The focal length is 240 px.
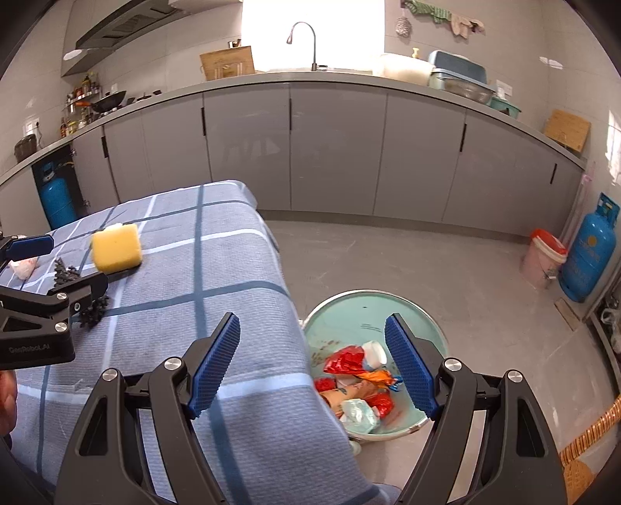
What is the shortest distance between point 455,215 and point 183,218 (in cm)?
132.1

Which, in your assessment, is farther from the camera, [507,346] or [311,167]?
[311,167]

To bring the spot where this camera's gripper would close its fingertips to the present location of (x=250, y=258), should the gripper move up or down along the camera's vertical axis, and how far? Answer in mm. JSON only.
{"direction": "up", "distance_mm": 33}

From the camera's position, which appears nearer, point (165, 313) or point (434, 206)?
point (165, 313)

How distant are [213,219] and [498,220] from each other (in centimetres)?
153.4

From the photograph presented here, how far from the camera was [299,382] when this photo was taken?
154 millimetres

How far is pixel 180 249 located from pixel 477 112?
130.4 cm

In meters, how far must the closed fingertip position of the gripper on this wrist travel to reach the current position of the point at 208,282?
0.151

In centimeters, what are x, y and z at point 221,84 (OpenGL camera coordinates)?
(-41.7, 79.1, -84.2)

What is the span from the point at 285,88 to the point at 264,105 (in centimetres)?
12.3

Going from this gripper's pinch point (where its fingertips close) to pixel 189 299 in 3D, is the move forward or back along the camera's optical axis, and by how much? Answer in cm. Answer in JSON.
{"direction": "forward", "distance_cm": 8.5}

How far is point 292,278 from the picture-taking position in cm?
97.4

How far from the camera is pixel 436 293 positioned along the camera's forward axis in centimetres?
90.5

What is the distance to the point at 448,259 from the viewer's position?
1081mm

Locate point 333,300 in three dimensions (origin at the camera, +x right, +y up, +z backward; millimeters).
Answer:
(32, -65, -347)

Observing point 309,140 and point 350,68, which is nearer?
point 309,140

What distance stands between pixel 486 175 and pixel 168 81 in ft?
7.351

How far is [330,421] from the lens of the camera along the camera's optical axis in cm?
14.9

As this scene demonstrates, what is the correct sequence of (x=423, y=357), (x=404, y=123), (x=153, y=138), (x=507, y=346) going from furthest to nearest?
1. (x=153, y=138)
2. (x=404, y=123)
3. (x=507, y=346)
4. (x=423, y=357)

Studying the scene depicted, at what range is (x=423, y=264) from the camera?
105.0 cm

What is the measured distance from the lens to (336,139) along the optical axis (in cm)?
100.1

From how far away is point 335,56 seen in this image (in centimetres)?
115.0

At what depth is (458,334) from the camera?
0.735 m

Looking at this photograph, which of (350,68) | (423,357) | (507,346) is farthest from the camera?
(350,68)

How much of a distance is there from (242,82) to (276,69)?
0.585 metres

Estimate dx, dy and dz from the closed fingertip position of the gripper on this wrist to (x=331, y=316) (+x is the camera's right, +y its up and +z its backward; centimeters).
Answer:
(3.0, -5.5, -22.4)

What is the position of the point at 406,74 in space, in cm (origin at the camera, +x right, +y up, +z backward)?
(42.7, 80.9, -78.1)
